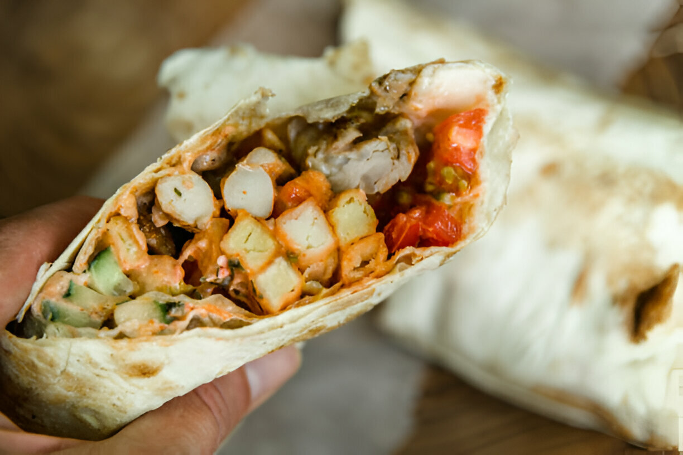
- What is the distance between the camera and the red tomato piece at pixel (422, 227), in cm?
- 16.1 cm.
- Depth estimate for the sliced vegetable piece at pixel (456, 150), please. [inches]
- 6.3 in.
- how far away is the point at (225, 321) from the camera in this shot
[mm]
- 151 mm.
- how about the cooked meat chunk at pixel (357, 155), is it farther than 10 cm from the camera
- Yes.
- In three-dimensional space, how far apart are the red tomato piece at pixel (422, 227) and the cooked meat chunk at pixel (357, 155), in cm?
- 2.3 cm.
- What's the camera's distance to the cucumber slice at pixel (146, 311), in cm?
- 15.2 cm.
